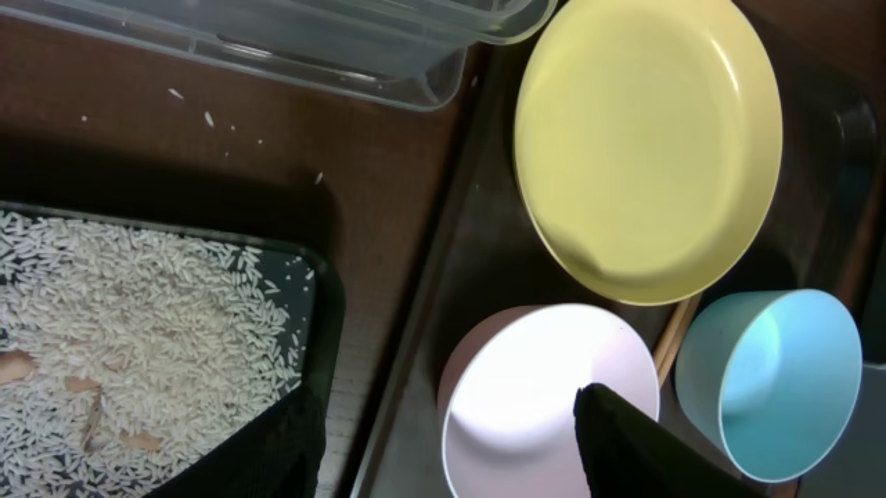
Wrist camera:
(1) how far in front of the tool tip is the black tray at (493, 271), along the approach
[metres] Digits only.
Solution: 0.148
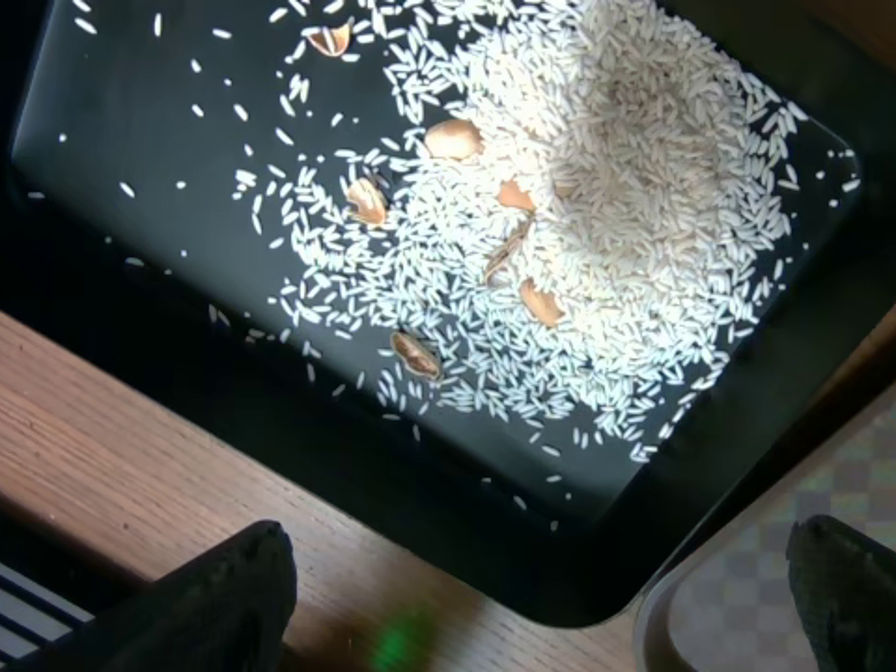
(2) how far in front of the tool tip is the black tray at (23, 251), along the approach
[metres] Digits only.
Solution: 0.122
